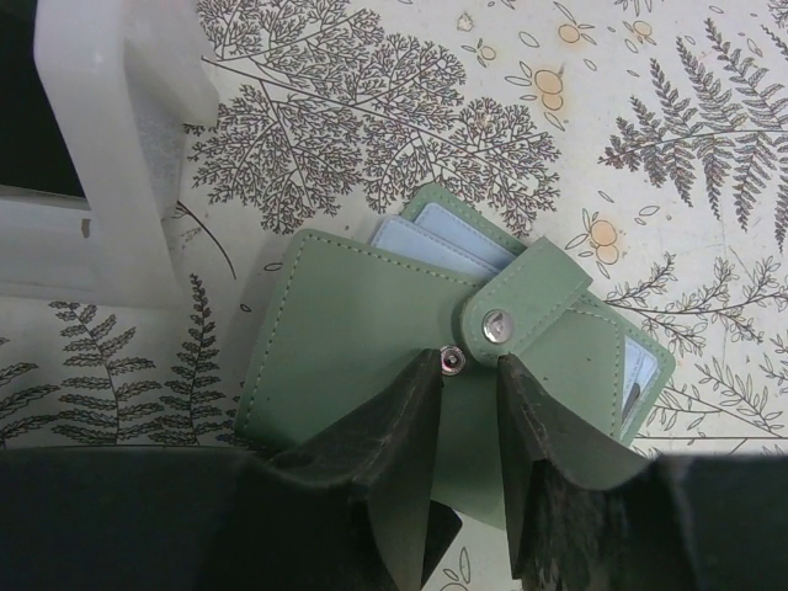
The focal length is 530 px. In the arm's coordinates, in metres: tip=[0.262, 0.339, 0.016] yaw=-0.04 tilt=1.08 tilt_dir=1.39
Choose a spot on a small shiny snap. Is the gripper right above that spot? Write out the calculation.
Small shiny snap: at (496, 325)
Where the gripper would land: (464, 367)
Offset right in the picture ≈ 0.009 m
Offset up in the picture ≈ 0.012 m
Picture right, in the arm's axes = (cos(yaw), sin(yaw)) = (cos(-0.04), sin(-0.04)) = (0.999, -0.040)
Picture up, in the arm's axes = (-sin(yaw), cos(yaw)) = (0.040, 0.999)
Move = offset right · picture right + offset up · picture up = 0.009 · (0.999, -0.040) + 0.012 · (0.040, 0.999) = (0.009, 0.012) m
Goal = tip + move = (0.262, 0.339) + (0.009, 0.012) = (0.271, 0.351) m
Length of the move = √(0.009² + 0.012²) = 0.015 m
Lined up (within 0.02 m)? 0.015 < 0.02, so yes
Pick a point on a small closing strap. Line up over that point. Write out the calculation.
Small closing strap: at (544, 282)
Where the gripper would land: (464, 367)
Offset right in the picture ≈ 0.024 m
Offset up in the picture ≈ 0.025 m
Picture right, in the arm's axes = (cos(yaw), sin(yaw)) = (cos(-0.04), sin(-0.04)) = (0.999, -0.040)
Picture up, in the arm's axes = (-sin(yaw), cos(yaw)) = (0.040, 0.999)
Move = offset right · picture right + offset up · picture up = 0.024 · (0.999, -0.040) + 0.025 · (0.040, 0.999) = (0.025, 0.024) m
Goal = tip + move = (0.262, 0.339) + (0.025, 0.024) = (0.287, 0.363) m
Length of the move = √(0.025² + 0.024²) = 0.035 m
Lined up before the move (within 0.02 m)? 0.035 ≥ 0.02, so no
